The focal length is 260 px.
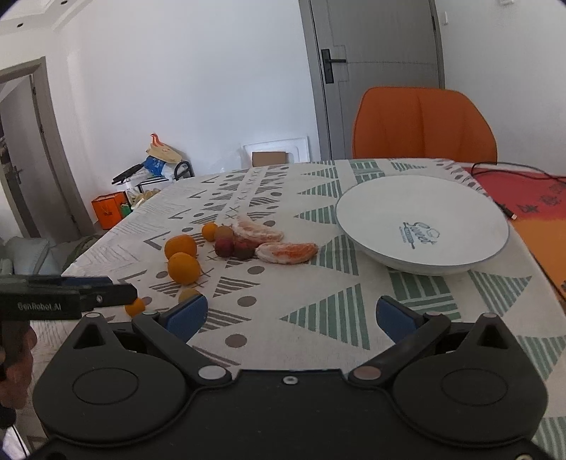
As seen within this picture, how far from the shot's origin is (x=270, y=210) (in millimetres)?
397

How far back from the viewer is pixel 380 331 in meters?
0.194

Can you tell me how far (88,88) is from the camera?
1.619 m

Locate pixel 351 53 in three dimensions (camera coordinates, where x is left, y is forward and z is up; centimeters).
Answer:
(-37.7, 133.2, 112.2)

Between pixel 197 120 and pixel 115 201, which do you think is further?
pixel 115 201

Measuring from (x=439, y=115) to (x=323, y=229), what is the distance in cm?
66.2

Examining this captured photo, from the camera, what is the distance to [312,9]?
3.929 feet

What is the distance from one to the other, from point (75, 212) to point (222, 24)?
2320 millimetres

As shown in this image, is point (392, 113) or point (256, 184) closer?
point (256, 184)

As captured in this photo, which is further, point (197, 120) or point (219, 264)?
point (197, 120)

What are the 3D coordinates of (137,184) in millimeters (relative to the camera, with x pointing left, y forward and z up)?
(1249, 1869, 400)

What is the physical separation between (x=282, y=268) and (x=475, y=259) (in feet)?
0.646

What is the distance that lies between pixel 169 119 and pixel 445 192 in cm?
200.4

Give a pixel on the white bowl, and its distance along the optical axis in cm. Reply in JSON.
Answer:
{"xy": [421, 226], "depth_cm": 29.6}

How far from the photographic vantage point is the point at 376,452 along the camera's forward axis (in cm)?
3.3

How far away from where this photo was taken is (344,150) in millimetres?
1687

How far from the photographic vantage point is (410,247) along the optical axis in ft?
0.883

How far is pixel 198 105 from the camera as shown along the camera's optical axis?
166.3 centimetres
